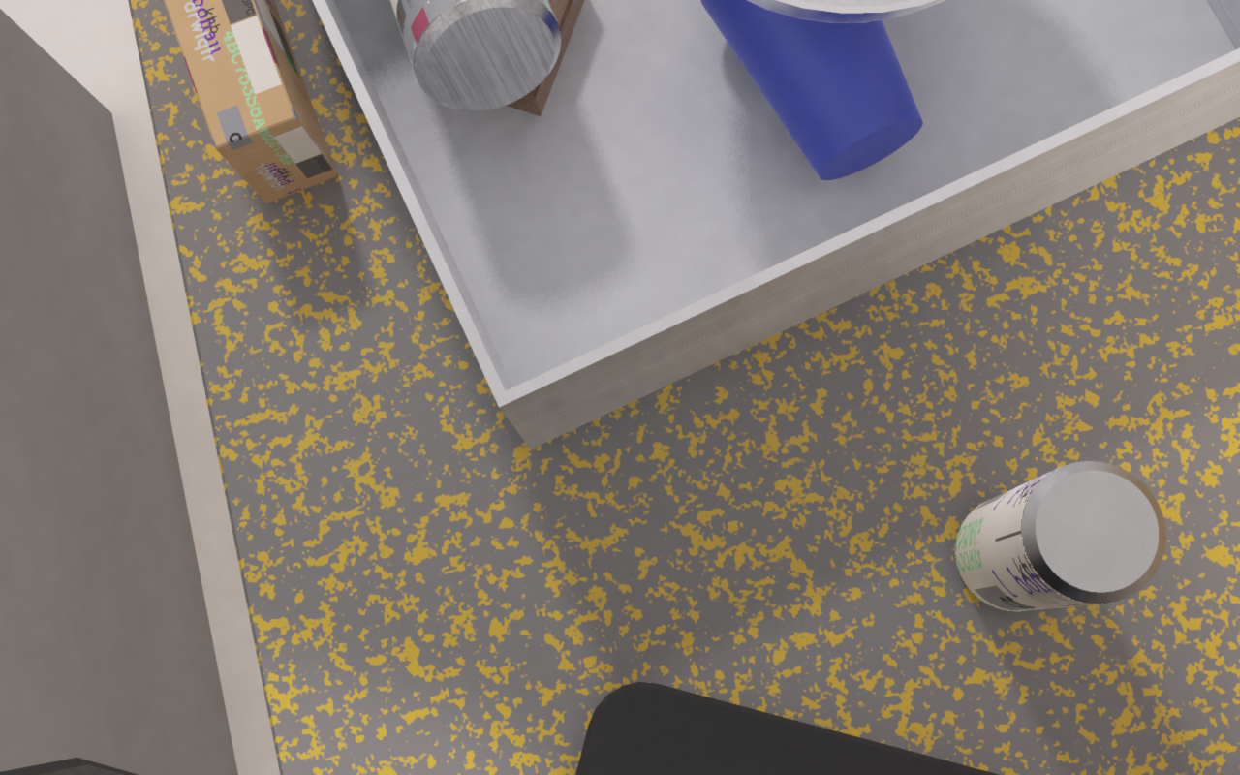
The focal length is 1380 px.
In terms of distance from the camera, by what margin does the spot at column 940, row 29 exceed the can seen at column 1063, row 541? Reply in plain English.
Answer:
Depth-wise, the spot at column 940, row 29 exceeds the can seen at column 1063, row 541 by 177mm.
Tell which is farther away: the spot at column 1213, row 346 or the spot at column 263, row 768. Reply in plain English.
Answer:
Between the spot at column 1213, row 346 and the spot at column 263, row 768, the greater distance from the camera belongs to the spot at column 263, row 768.
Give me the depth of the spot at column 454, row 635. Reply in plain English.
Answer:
The range from the camera to the spot at column 454, row 635 is 646mm.
